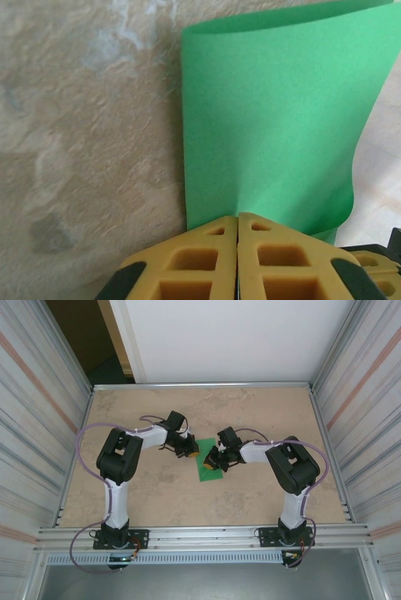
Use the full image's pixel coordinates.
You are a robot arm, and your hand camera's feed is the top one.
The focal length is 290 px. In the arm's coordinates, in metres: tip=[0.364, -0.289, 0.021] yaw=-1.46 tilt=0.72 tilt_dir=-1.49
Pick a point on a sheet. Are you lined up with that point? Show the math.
Sheet: at (281, 108)
Spot straight below the gripper: (228, 219)
Gap right in the image ≈ 0.016 m
Gap up in the image ≈ 0.037 m
Image right, in the arm's axes = (cos(yaw), sin(yaw)) = (cos(-1.46), sin(-1.46)) = (0.111, -0.994)
Image up, in the arm's axes = (-sin(yaw), cos(yaw)) = (0.994, 0.111)
Move = gap right × image right + gap up × image up = 0.016 × (0.111, -0.994) + 0.037 × (0.994, 0.111) = (0.039, -0.012) m
Goal = tip + move = (0.364, -0.289) + (0.039, -0.012) = (0.403, -0.301) m
Length of the move = √(0.039² + (-0.012)²) = 0.041 m
Lined up (within 0.02 m)? 0.041 ≥ 0.02, so no
